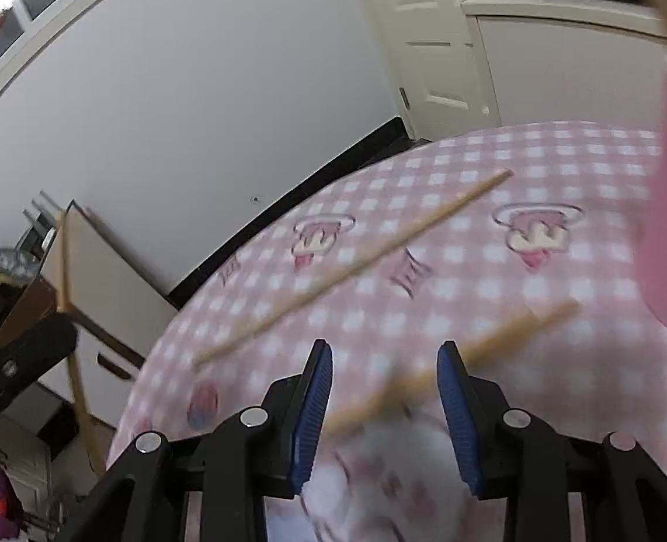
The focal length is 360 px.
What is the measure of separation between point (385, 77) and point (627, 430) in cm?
168.9

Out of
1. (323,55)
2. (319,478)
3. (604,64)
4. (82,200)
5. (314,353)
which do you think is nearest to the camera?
(314,353)

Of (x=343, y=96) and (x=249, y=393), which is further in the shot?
(x=343, y=96)

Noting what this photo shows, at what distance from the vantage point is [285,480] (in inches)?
2.65

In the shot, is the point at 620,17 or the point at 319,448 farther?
the point at 620,17

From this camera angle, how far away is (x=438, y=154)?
0.873ft

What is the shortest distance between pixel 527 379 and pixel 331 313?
0.378 ft

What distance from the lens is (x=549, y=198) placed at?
189 millimetres

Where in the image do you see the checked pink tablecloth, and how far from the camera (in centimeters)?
[559, 406], 12.0 centimeters

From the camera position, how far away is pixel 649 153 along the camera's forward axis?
0.552ft

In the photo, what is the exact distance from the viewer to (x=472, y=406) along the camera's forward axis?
0.082 m

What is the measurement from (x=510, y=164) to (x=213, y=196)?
1382mm

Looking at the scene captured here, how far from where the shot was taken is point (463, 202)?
220mm

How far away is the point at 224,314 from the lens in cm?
25.4

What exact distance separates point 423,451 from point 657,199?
0.145 m

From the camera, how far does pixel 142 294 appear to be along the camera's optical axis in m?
1.239

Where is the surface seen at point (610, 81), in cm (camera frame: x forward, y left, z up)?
(26.7, -29.6, 21.0)

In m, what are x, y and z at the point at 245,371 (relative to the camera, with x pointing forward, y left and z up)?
(0.210, 0.055, -0.061)

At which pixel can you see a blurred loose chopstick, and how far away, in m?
(501, 339), 0.150 m
